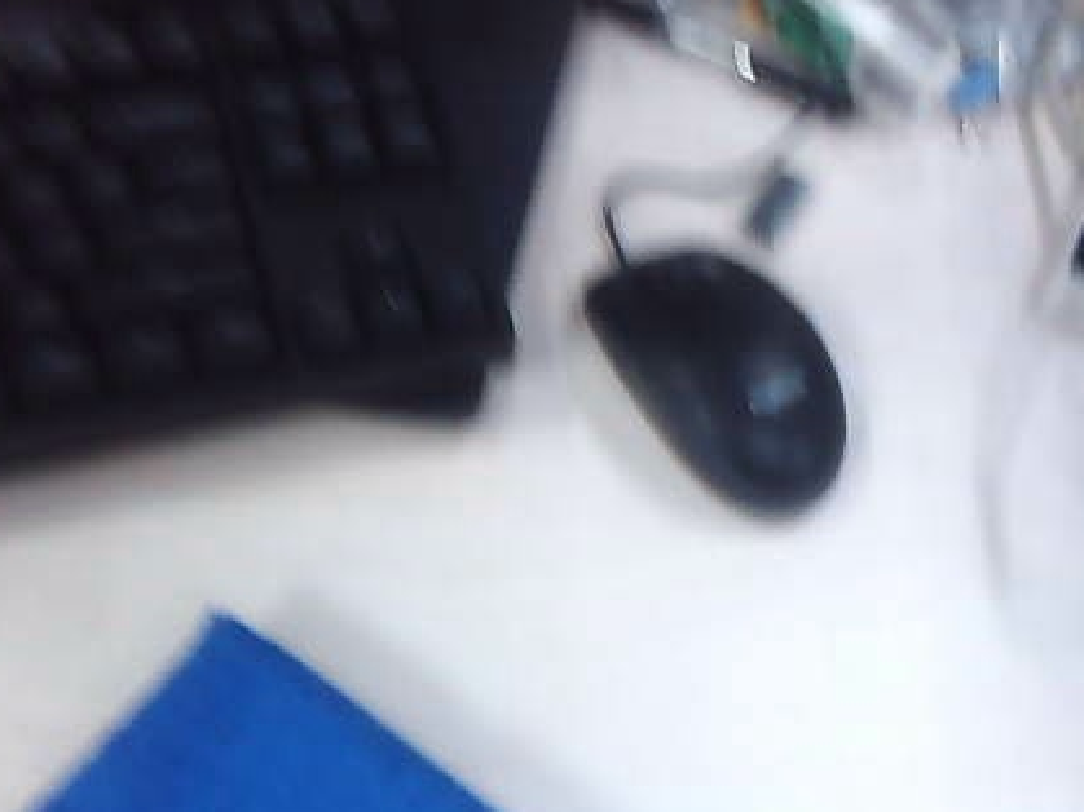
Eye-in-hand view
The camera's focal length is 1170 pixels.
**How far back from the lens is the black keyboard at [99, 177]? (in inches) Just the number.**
13.7

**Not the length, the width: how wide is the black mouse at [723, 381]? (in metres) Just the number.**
0.060

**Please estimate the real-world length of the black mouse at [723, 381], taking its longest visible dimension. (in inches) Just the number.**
4.0

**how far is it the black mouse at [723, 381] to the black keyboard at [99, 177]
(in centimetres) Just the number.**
19.4

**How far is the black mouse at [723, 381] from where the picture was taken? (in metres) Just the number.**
0.359

